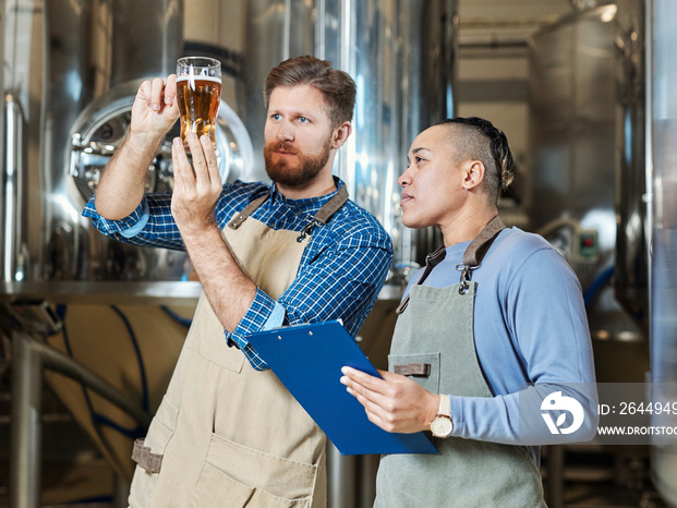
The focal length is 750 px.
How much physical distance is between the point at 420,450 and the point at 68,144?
1.47 metres

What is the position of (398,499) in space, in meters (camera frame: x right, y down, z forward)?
(0.09, 0.38, 1.16)

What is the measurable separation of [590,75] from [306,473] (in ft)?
9.73

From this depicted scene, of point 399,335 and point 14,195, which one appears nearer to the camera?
point 399,335

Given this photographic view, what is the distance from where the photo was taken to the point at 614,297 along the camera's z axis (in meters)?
3.68

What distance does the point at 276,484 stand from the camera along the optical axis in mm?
1392

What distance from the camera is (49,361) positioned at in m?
2.31

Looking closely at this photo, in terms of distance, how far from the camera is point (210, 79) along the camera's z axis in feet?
3.89

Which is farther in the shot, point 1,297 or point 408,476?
point 1,297

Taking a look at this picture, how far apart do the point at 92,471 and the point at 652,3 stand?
10.6ft

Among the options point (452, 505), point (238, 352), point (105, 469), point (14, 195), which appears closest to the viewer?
point (452, 505)

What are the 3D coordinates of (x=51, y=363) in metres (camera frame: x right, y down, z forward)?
(-0.88, 0.34, 2.31)

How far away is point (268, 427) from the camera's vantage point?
1.41 metres

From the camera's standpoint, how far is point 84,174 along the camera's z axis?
2082 millimetres

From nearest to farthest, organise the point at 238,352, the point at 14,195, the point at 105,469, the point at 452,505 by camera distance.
the point at 452,505 → the point at 238,352 → the point at 14,195 → the point at 105,469

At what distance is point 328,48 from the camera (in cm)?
218

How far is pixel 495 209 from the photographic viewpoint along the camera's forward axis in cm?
125

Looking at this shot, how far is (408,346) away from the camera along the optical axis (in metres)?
1.18

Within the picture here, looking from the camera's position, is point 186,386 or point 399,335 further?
point 186,386

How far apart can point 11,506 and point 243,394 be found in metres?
1.63

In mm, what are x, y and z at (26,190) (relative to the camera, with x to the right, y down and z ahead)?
(-894, -183, 2156)

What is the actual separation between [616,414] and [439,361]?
437 mm

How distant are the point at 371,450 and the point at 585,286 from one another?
2840 mm
